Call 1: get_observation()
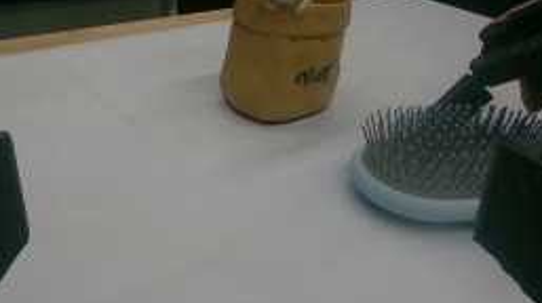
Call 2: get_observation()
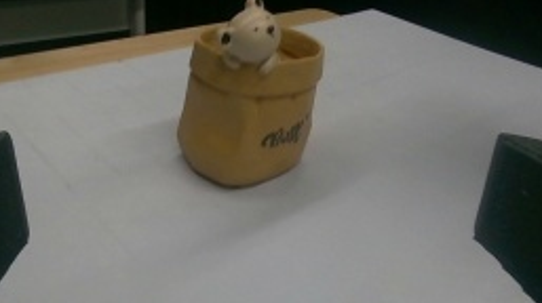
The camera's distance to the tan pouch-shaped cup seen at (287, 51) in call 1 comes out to 281 mm.
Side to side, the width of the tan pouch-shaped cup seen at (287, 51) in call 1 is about 75 mm.
